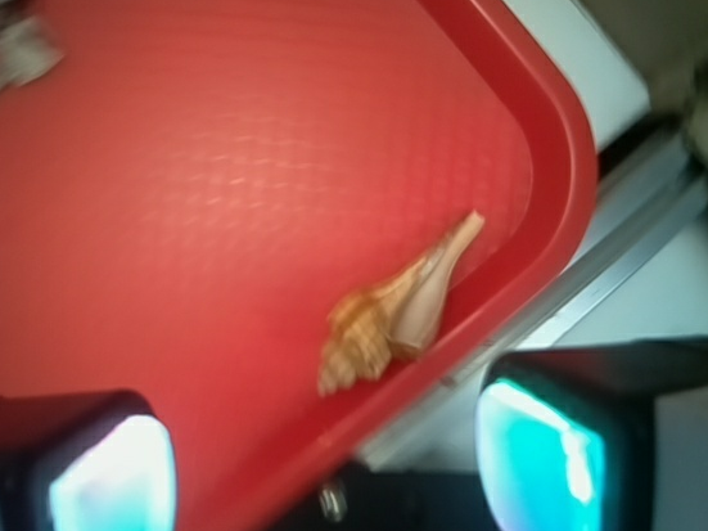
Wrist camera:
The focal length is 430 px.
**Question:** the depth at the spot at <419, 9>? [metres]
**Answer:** 0.167 m

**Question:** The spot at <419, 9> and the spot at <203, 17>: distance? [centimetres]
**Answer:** 8.6 cm

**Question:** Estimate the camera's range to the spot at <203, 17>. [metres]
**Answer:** 0.159 m

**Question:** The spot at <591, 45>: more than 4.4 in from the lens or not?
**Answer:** yes

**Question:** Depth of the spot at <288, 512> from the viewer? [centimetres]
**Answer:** 14.7 cm

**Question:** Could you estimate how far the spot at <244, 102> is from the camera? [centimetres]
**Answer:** 16.0 cm

